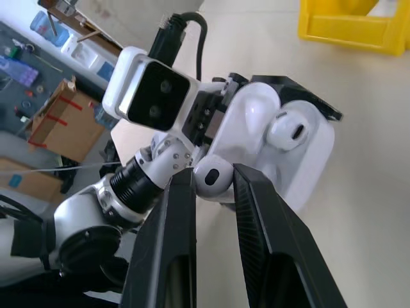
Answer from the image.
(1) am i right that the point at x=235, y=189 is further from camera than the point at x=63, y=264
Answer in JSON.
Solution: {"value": false}
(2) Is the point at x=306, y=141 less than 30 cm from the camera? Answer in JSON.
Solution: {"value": true}
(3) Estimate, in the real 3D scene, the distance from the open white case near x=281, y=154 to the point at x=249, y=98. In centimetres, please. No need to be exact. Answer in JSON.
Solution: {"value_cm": 3}
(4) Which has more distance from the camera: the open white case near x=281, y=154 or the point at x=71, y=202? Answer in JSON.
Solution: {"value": "point at x=71, y=202"}
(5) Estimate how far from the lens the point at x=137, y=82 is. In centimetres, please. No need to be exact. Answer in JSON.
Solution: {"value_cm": 16}
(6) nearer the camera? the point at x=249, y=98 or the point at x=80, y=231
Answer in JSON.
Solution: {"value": "point at x=249, y=98"}
